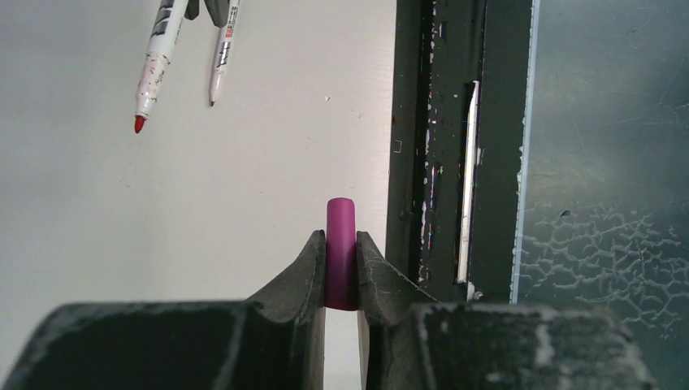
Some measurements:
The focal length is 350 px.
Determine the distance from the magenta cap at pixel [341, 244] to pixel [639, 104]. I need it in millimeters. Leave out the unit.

494

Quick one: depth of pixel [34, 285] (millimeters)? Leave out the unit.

324

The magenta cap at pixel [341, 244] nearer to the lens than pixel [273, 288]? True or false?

False

